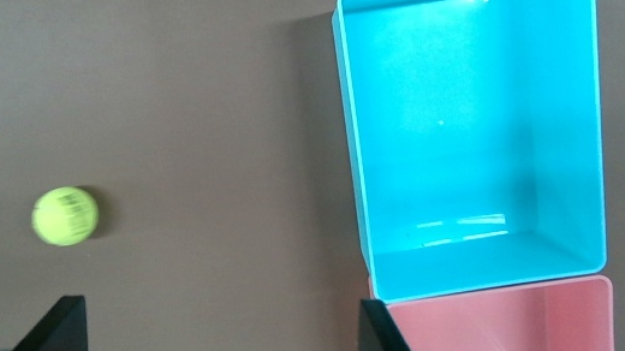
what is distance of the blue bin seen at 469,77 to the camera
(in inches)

21.2

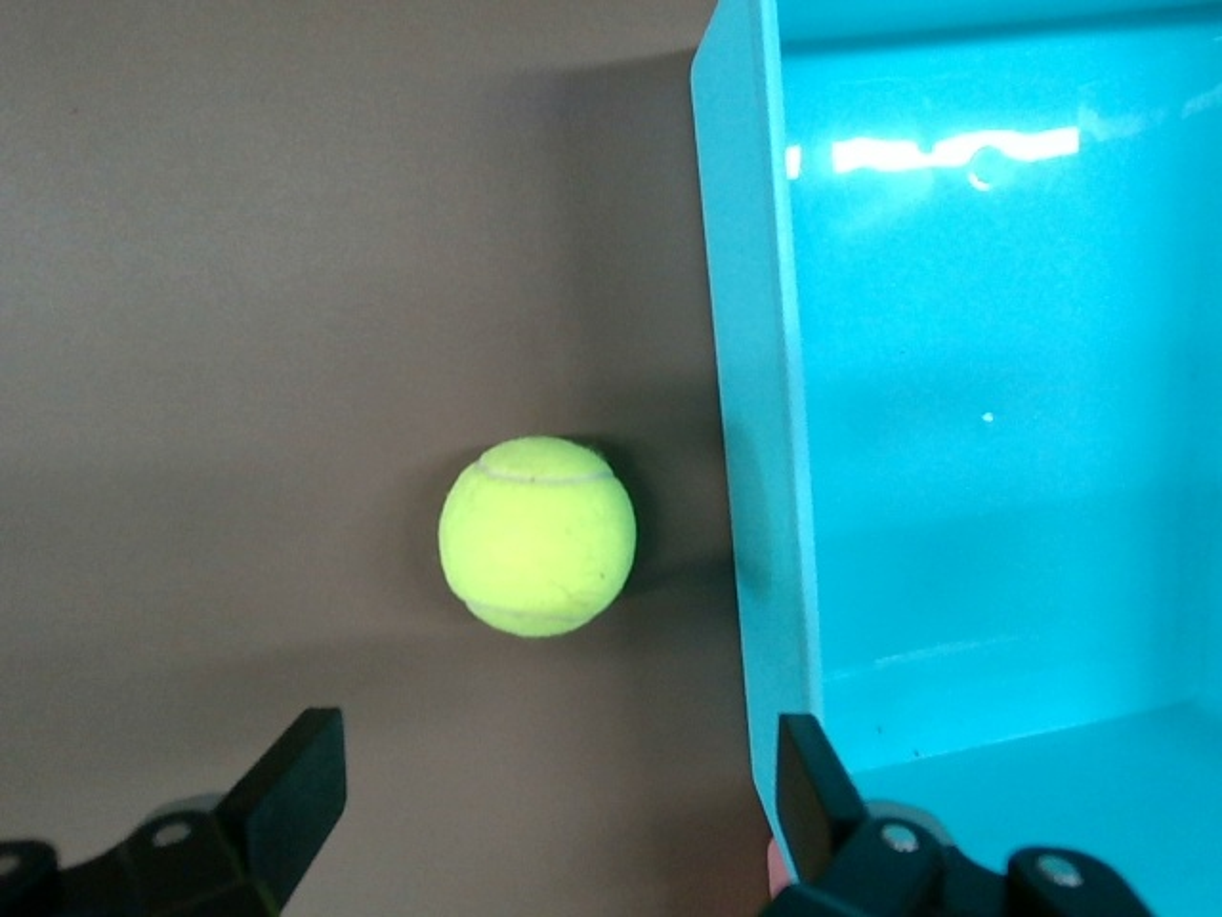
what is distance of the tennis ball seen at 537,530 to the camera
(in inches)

8.9

